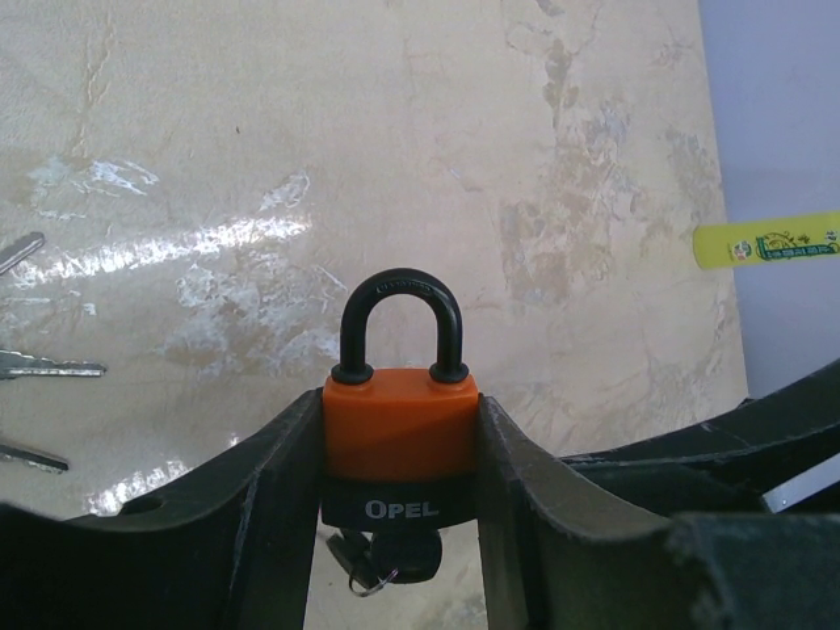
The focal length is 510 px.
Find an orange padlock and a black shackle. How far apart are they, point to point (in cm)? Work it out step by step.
Orange padlock: pixel (398, 425), depth ≈ 13.2 cm
Black shackle: pixel (415, 282), depth ≈ 12.9 cm
Offset across the image ≈ 3.7 cm
Depth offset = 13.2 - 12.9 = 0.3 cm
Straight-line distance = √(offset across the image² + depth offset²) = √(3.7² + 0.3²) = 3.7 cm
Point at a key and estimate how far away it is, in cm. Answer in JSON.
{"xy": [33, 242], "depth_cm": 19.7}
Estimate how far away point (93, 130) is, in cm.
21.0
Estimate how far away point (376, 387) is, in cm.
13.4
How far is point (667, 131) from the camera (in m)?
0.51
